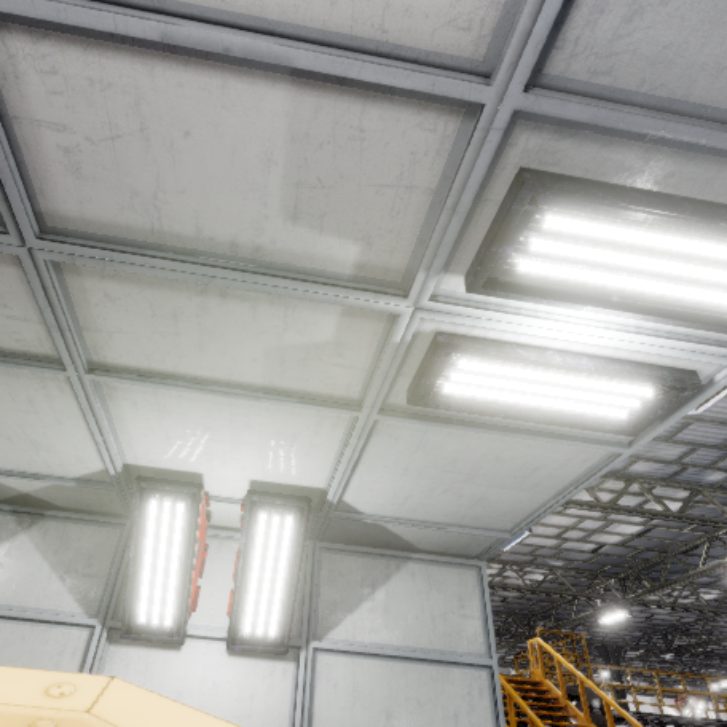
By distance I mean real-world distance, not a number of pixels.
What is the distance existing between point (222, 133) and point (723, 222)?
2.09 m

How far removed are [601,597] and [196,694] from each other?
20139mm

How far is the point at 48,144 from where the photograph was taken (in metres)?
2.12

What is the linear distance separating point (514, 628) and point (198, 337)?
32.3 m

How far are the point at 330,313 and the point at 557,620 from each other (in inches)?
1166

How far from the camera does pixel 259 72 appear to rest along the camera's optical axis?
195 centimetres

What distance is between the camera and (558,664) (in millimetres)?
12300

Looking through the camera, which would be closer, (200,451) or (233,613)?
(200,451)

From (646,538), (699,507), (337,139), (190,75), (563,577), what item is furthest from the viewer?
(563,577)

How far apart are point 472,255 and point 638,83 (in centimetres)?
87

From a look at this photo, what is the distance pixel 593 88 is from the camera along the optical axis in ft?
6.67

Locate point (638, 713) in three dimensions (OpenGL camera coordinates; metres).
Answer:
(8.99, -11.60, -16.88)

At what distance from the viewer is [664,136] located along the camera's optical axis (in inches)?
83.3

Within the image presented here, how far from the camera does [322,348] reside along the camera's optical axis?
3122 millimetres

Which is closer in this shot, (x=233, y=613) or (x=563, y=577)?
(x=233, y=613)

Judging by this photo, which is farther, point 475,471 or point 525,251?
point 475,471

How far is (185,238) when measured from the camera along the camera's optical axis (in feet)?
8.18

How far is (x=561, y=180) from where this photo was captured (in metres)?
2.24

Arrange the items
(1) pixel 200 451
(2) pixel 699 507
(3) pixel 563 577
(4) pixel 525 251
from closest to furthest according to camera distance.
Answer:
(4) pixel 525 251 → (1) pixel 200 451 → (2) pixel 699 507 → (3) pixel 563 577

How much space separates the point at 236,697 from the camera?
446 centimetres

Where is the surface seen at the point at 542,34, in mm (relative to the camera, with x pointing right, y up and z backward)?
(572, 1065, -1842)

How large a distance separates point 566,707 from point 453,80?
13876 mm

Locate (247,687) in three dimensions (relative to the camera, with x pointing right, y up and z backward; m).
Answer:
(-1.11, -3.11, -4.53)
